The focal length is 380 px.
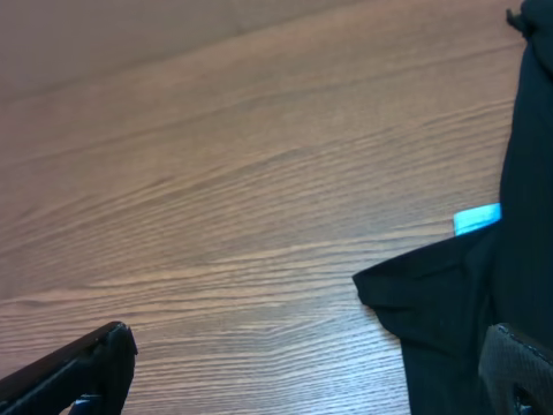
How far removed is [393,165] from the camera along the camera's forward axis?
370mm

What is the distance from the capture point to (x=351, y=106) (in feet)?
1.408

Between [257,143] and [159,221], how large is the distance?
14.1 centimetres

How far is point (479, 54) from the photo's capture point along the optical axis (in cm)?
41.3

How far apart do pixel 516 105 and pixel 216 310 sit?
1.158ft

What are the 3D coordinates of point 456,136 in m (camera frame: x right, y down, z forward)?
(0.184, -0.072, 0.365)

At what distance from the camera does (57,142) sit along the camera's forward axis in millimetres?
557

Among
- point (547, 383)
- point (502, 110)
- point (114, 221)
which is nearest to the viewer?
point (547, 383)

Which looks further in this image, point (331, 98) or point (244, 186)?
point (331, 98)

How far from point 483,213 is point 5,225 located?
1.799ft

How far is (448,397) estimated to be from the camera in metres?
0.243

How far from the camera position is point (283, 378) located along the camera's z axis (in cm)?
29.6

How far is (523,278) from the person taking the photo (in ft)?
0.836

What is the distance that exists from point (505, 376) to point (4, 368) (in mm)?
448

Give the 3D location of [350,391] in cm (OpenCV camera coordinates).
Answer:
(5.6, 13.8, 27.7)

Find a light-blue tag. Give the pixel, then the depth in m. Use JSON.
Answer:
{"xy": [475, 217], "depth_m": 0.308}

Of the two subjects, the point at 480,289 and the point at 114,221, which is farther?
the point at 114,221

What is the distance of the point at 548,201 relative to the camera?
28.2 centimetres
